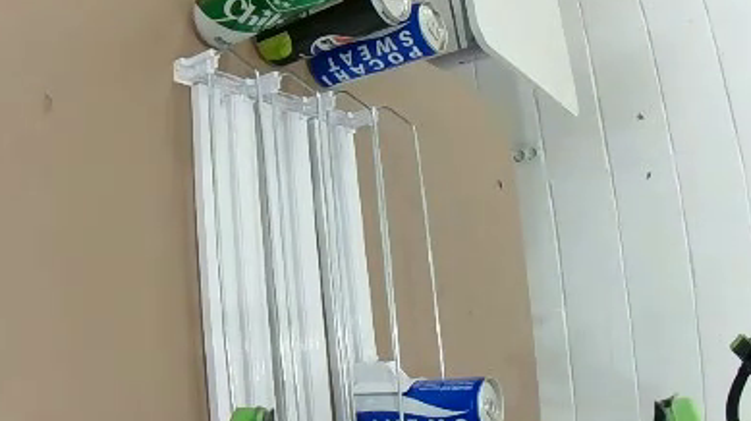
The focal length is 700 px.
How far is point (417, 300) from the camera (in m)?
0.774
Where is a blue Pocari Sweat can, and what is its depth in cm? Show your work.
Position in the image: (419, 39)
Endpoints: (320, 82), (442, 20)
Size in pixels = sqrt((442 - 320)^2 + (82 - 20)^2) = 137 px
True size: about 13.5 cm
Depth = focal length * true size / size in pixels = 700 * 13.5 / 137 = 69.0 cm
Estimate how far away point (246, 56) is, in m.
0.603
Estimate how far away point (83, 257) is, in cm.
43.3
